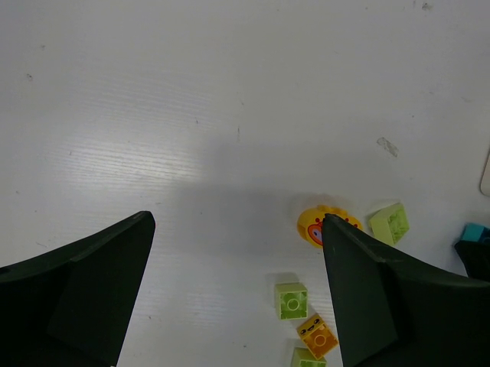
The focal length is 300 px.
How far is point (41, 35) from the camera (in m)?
0.293
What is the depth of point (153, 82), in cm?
30.9
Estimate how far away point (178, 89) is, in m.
0.312
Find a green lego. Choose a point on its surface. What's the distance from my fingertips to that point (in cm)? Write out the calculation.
Where the fingertips would meet: at (232, 219), depth: about 14.9 cm
Green lego: at (292, 296), depth: about 32.0 cm
Ahead = object depth - fingertip depth = 32.0 - 14.9 = 17.1 cm
Right of the fingertips: about 5.6 cm
Down from the fingertips: about 10.1 cm
Straight-line distance = sqrt(ahead^2 + right^2 + down^2) = sqrt(17.1^2 + 5.6^2 + 10.1^2) = 20.6 cm
